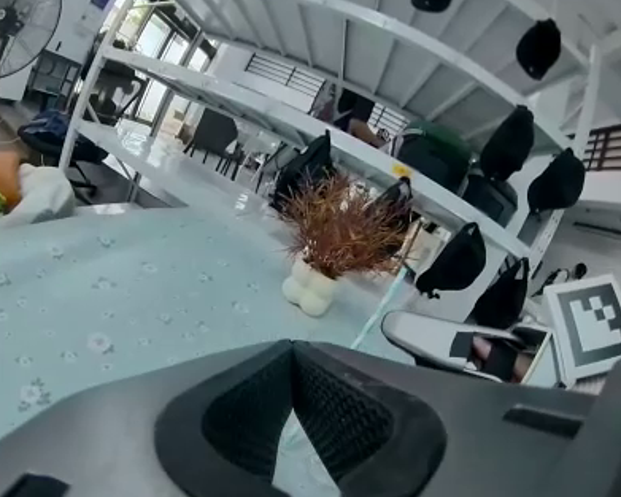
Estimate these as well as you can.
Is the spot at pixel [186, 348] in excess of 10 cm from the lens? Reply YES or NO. YES
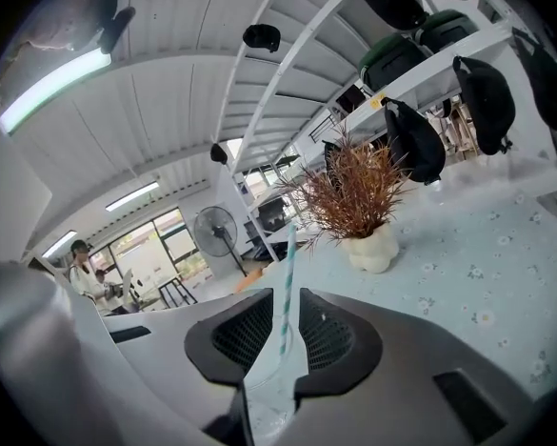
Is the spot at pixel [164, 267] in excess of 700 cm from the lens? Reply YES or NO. NO
